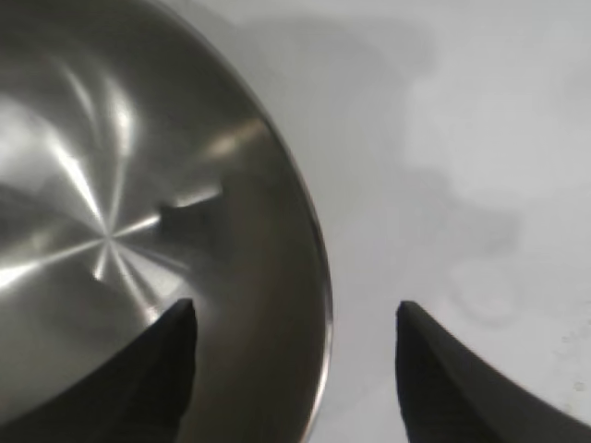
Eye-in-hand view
**the depth at the spot at pixel (444, 266) in inches? Just the number.**
9.1

**Can you tell how far the spot at pixel (368, 128) is from the camera in inches? Just the number.**
8.7

**By what amount is the spot at pixel (341, 304) deeper than the spot at pixel (470, 50) in inches? Just the number.**
1.2

